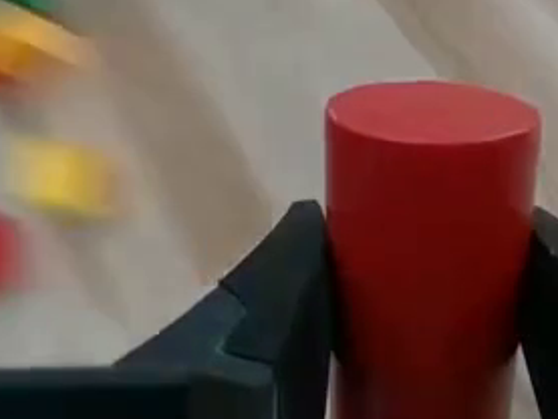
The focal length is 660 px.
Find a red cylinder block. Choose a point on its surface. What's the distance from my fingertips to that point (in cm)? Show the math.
Where the fingertips would meet: pixel (425, 233), depth ≈ 10.9 cm
Red cylinder block: pixel (430, 140), depth ≈ 7.8 cm
Forward = object depth − fingertip depth = 7.8 − 10.9 = -3.1 cm
Right of the fingertips ≈ -0.2 cm
Down from the fingertips ≈ -1.6 cm
Distance = √(forward² + right² + down²) = √((-3.1)² + (-0.2)² + (-1.6)²) = 3.5 cm
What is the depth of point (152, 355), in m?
0.06
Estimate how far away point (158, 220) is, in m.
0.30
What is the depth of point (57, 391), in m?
0.04
